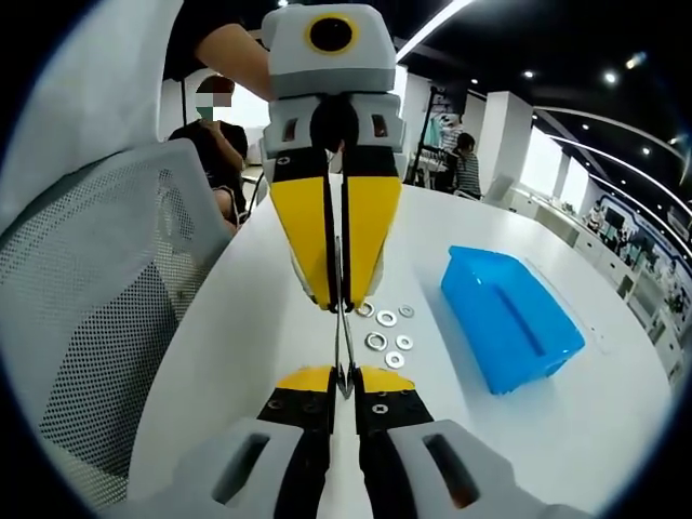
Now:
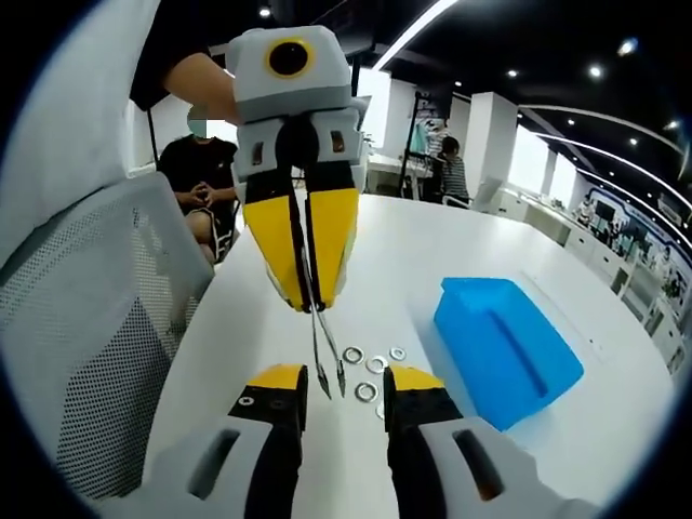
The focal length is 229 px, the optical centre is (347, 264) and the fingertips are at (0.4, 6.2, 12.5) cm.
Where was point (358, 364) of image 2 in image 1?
[368, 317]
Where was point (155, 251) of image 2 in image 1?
[177, 214]
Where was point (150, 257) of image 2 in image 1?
[171, 220]
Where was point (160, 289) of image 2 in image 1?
[177, 251]
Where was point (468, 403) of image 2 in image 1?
[474, 363]
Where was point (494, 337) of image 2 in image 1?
[500, 311]
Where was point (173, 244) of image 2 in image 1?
[196, 210]
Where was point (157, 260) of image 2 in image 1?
[177, 223]
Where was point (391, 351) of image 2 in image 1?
[400, 309]
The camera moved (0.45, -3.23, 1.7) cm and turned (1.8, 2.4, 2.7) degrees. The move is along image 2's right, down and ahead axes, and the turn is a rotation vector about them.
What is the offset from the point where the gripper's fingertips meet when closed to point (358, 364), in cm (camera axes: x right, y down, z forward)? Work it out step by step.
Match in image 1: (368, 317)
Lens distortion: too large to triangulate
Depth by eye: about 18.9 cm
Right of the camera: about 1.0 cm
Down from the camera: about 8.9 cm
From the fingertips = (right, down, depth) - fingertips = (1.0, 8.9, 18.9) - (0.4, 6.2, 12.5) = (0.6, 2.7, 6.4) cm
If I closed now, would that point be between the fingertips? no
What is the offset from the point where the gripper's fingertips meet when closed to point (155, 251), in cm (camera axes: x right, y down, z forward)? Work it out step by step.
Match in image 1: (177, 214)
Lens distortion: too large to triangulate
Depth by eye: about 19.7 cm
Right of the camera: about -22.4 cm
Down from the camera: about -1.5 cm
From the fingertips = (right, down, depth) - fingertips = (-22.4, -1.5, 19.7) - (0.4, 6.2, 12.5) = (-22.8, -7.7, 7.2) cm
If I closed now, would that point be between the fingertips? no
